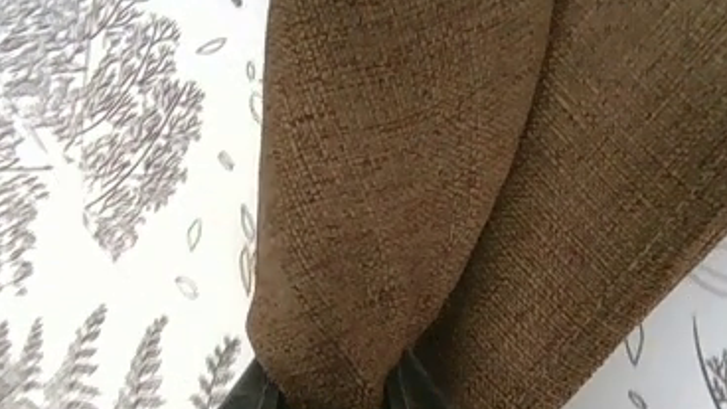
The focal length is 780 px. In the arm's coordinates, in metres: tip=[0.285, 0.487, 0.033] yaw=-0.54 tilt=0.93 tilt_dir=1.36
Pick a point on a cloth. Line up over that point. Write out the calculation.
Cloth: at (522, 121)
Where the gripper would land: (363, 361)
Offset right in the picture ≈ 0.035 m
Offset up in the picture ≈ 0.045 m
Picture right, in the arm's axes = (cos(yaw), sin(yaw)) = (cos(-0.54), sin(-0.54)) = (0.858, -0.514)
Picture up, in the arm's axes = (-sin(yaw), cos(yaw)) = (0.514, 0.858)
Move = offset right × picture right + offset up × picture up = 0.035 × (0.858, -0.514) + 0.045 × (0.514, 0.858) = (0.053, 0.021) m
New position = tip + move = (0.285, 0.487) + (0.053, 0.021) = (0.338, 0.508) m
Length of the move = √(0.053² + 0.021²) = 0.057 m
Already lined up (within 0.02 m)? 0.057 ≥ 0.02, so no
